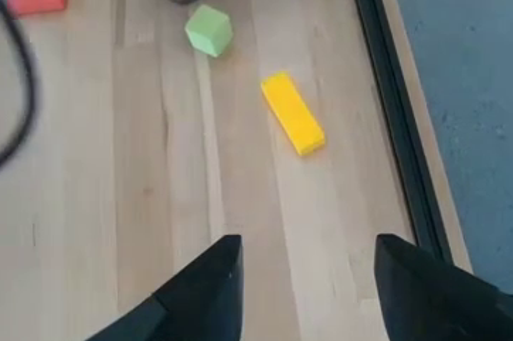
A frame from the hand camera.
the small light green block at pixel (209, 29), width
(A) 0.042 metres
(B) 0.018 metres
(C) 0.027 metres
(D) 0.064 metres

(A) 0.042 metres

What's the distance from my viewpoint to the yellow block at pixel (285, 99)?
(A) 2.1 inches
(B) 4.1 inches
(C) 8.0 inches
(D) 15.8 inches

(D) 15.8 inches

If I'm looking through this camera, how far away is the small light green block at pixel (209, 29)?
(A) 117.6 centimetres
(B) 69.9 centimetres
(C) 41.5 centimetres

(C) 41.5 centimetres

